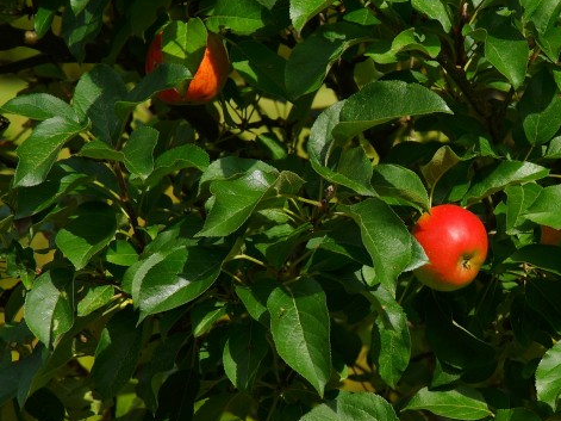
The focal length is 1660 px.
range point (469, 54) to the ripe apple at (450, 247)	0.19 m
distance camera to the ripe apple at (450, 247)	1.27 m
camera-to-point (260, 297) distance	1.25 m
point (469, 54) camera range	1.38 m
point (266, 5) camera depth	1.36 m
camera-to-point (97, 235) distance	1.28 m
